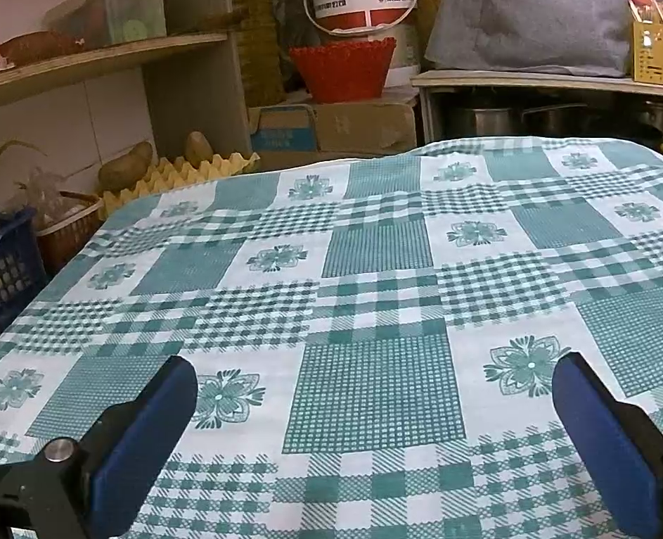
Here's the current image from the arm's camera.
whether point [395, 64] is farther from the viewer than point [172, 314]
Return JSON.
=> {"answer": true}
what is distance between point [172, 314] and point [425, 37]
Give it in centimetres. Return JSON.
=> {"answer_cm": 101.6}
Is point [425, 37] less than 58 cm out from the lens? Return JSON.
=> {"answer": false}
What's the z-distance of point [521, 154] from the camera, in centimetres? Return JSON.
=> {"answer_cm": 46.9}
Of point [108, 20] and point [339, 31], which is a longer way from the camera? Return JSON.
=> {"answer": "point [339, 31]"}
